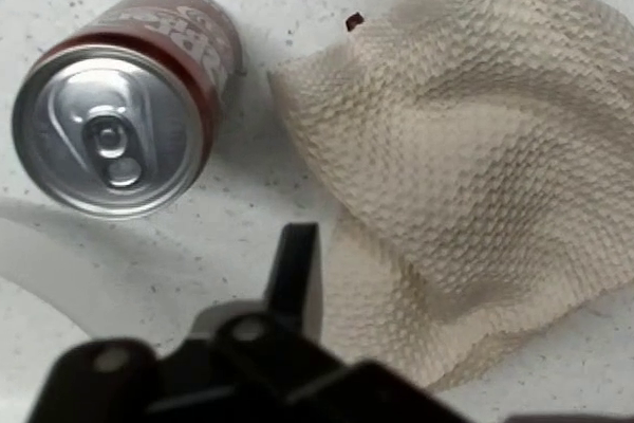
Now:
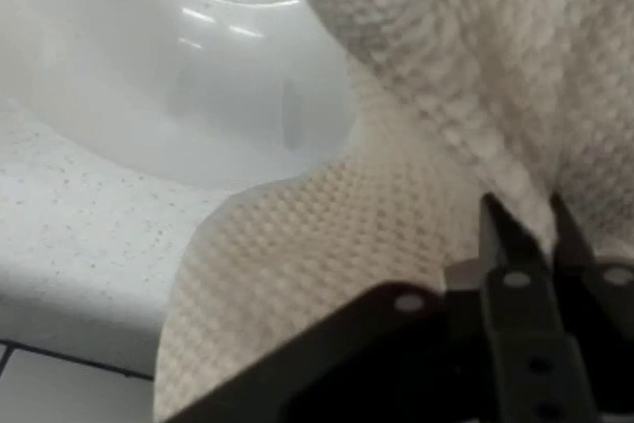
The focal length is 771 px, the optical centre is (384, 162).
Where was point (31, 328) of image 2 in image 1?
out of view
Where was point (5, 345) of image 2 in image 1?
out of view
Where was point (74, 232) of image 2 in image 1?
out of view
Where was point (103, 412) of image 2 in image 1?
out of view
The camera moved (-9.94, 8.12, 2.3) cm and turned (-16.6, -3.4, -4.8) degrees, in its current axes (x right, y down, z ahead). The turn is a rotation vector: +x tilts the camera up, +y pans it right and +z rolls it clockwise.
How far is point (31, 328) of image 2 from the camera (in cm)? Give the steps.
Match in image 1: out of view, so can't triangulate
Estimated depth ~ 54.2 cm
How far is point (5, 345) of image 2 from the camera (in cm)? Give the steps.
Match in image 1: out of view, so can't triangulate
Estimated depth ~ 54.8 cm
